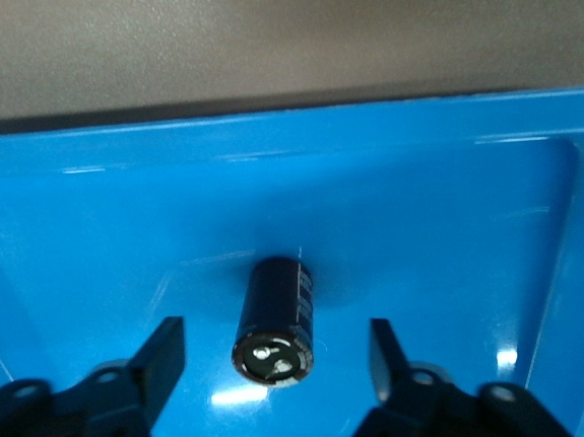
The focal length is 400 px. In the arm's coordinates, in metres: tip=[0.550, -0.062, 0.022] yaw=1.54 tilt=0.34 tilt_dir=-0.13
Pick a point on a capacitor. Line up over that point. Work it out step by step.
Capacitor: pixel (275, 316)
Spot straight below the gripper: (276, 346)
Gap right in the picture: about 0.002 m
Gap up in the picture: about 0.025 m
Picture right, in the arm's axes = (cos(yaw), sin(yaw)) = (cos(1.54), sin(1.54)) = (0.031, 1.000)
Picture up, in the arm's axes = (-sin(yaw), cos(yaw)) = (-1.000, 0.031)
Move = gap right * picture right + gap up * picture up = 0.002 * (0.031, 1.000) + 0.025 * (-1.000, 0.031) = (-0.025, 0.003) m
Target = tip + move = (0.550, -0.062) + (-0.025, 0.003) = (0.525, -0.059) m
Length of the move = sqrt((-0.025)^2 + 0.003^2) = 0.025 m
Lined up already (within 0.02 m)? 0.025 >= 0.02, so no
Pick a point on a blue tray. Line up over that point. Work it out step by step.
Blue tray: pixel (379, 184)
Spot straight below the gripper: (276, 346)
Gap right in the picture: about 0.043 m
Gap up in the picture: about 0.062 m
Picture right, in the arm's axes = (cos(yaw), sin(yaw)) = (cos(1.54), sin(1.54)) = (0.031, 1.000)
Picture up, in the arm's axes = (-sin(yaw), cos(yaw)) = (-1.000, 0.031)
Move = gap right * picture right + gap up * picture up = 0.043 * (0.031, 1.000) + 0.062 * (-1.000, 0.031) = (-0.061, 0.045) m
Target = tip + move = (0.550, -0.062) + (-0.061, 0.045) = (0.489, -0.017) m
Length of the move = sqrt((-0.061)^2 + 0.045^2) = 0.076 m
Lined up already (within 0.02 m)? 0.076 >= 0.02, so no
